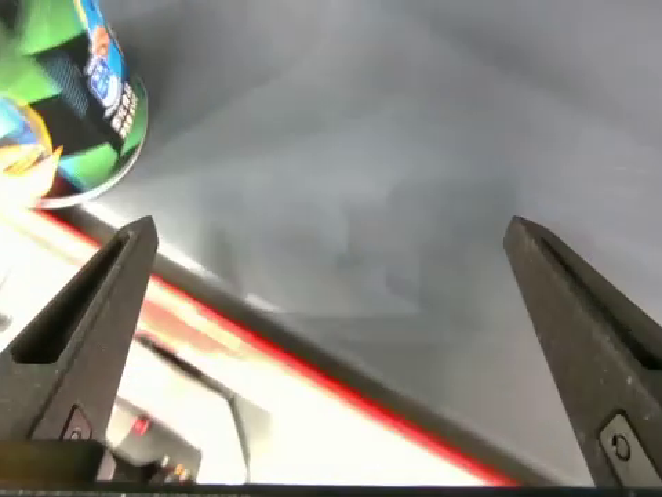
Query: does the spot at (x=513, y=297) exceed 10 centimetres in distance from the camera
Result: yes
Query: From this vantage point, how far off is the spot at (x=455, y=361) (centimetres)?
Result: approximately 17.5 centimetres
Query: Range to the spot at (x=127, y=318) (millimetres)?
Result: approximately 103 millimetres
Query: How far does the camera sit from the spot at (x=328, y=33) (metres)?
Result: approximately 0.200 metres
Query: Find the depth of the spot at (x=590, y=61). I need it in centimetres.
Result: approximately 21.6 centimetres
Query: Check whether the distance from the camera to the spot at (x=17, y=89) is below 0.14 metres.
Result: yes
